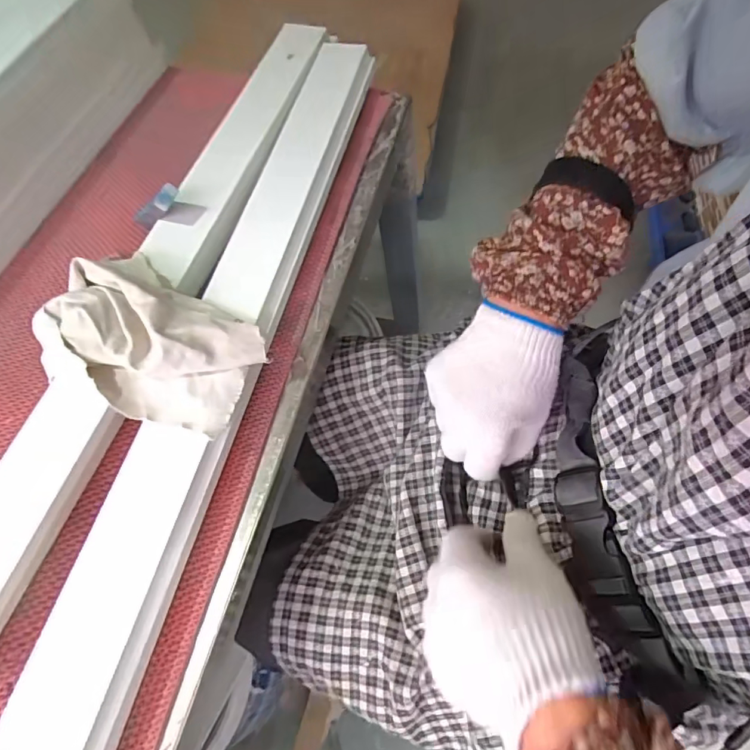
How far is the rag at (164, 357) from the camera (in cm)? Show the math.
Opposite edges: (44, 303), (233, 414)
Real span ~ 18.3 cm
Span in the image = sqrt((233 - 44)**2 + (414 - 303)**2) = 219 px
Focal length ~ 470 px
Distance from the camera = focal length * real span / span in the image = 470 * 18.3 / 219 = 39.3 cm
